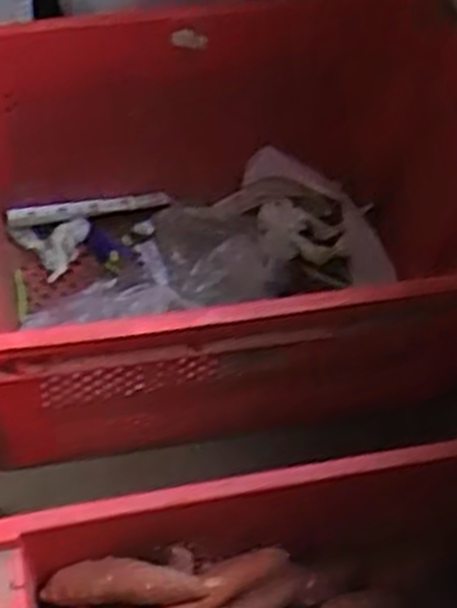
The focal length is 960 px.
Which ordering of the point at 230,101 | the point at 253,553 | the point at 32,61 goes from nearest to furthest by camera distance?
the point at 253,553 → the point at 32,61 → the point at 230,101

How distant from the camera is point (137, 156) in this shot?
1.235m

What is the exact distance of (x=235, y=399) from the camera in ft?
3.482

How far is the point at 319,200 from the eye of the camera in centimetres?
131.1

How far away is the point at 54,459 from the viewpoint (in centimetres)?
110.0

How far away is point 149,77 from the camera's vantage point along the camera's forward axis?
116.1cm

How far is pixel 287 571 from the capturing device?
0.898 metres

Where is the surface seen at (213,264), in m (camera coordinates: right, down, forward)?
(-0.018, -0.047, 1.155)

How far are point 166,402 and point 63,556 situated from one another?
0.850 ft

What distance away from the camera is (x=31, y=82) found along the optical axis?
3.665 ft

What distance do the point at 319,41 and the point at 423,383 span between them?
0.434m

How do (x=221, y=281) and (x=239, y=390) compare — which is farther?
(x=221, y=281)

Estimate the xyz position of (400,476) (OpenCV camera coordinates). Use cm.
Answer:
(15.7, 15.8, 88.7)

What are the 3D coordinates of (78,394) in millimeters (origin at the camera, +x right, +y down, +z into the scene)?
(-151, 91, 960)

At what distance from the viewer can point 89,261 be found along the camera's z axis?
126.4 cm

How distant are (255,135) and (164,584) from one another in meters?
0.654

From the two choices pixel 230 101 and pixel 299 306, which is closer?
pixel 299 306

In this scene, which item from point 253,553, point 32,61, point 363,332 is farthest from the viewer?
point 32,61

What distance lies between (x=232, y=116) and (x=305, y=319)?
1.334ft

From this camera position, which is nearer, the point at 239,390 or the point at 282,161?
the point at 239,390

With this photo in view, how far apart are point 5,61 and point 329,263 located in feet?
1.590

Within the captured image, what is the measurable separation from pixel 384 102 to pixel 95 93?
38.1cm

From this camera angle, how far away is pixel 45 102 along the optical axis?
3.741 feet
